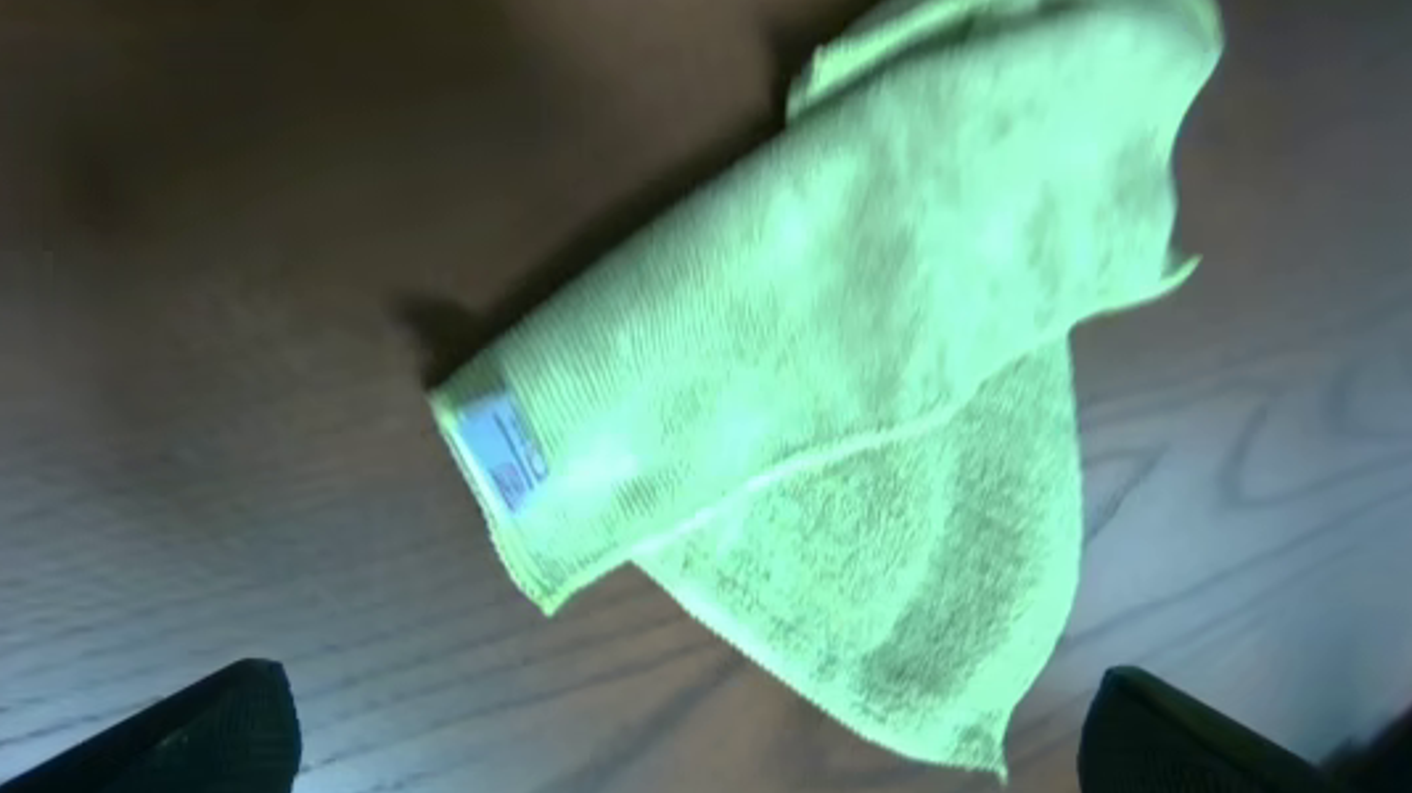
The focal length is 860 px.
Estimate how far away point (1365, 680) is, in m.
0.430
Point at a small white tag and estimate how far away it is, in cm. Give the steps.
Pixel: (495, 437)
Opposite edges: (478, 403), (527, 497)
Apparent size = sqrt((527 - 478)**2 + (497 - 403)**2) = 106 px
True size ~ 2.4 cm
Distance = focal length * true size / apparent size = 860 * 2.4 / 106 = 19.5 cm
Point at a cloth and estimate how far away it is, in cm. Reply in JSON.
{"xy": [765, 418], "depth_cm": 22.7}
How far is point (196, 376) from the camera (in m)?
0.175
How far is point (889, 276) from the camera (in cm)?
23.6
